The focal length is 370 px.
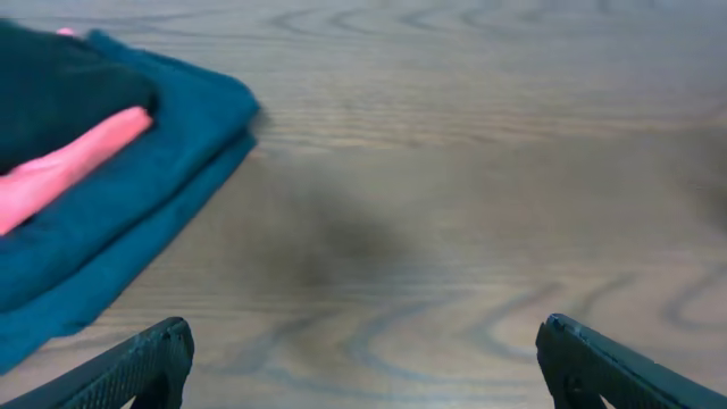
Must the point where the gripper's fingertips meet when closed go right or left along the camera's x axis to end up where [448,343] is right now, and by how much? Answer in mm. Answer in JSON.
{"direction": "right", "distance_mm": 74}

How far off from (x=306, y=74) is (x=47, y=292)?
362 millimetres

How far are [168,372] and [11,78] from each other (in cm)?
33.0

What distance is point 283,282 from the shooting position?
34.9 centimetres

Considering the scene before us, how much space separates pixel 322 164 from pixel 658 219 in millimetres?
379

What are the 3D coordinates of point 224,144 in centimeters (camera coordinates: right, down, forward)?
(-14.1, -6.0, 36.5)

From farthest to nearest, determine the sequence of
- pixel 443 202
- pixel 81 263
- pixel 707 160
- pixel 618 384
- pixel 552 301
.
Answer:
pixel 707 160, pixel 443 202, pixel 552 301, pixel 81 263, pixel 618 384

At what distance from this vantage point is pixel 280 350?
31.9 cm

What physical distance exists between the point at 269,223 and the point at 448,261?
0.185 m

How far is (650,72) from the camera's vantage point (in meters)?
0.531

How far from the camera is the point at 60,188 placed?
29.5 cm

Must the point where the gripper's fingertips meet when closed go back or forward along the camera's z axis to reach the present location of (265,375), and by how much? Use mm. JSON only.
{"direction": "forward", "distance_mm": 214}

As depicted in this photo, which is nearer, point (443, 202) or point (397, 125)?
point (443, 202)

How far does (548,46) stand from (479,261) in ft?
1.245

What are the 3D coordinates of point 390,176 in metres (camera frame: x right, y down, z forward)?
(0.026, -0.032, 0.416)

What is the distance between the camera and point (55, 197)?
294 mm

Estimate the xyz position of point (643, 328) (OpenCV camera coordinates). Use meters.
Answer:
(0.260, 0.116, 0.344)

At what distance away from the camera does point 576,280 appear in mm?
364

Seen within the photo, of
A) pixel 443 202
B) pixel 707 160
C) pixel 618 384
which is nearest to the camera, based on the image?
pixel 618 384

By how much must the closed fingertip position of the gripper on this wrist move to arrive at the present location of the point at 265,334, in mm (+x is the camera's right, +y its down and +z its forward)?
(-89, 80, 230)

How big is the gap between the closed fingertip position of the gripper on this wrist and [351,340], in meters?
0.247

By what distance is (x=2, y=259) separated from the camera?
0.265 meters

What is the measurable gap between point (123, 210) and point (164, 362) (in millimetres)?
274

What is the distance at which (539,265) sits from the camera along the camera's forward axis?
14.60 inches

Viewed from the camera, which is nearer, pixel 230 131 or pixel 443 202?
pixel 230 131

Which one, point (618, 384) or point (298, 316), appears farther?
point (298, 316)

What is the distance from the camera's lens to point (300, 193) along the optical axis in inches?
15.72
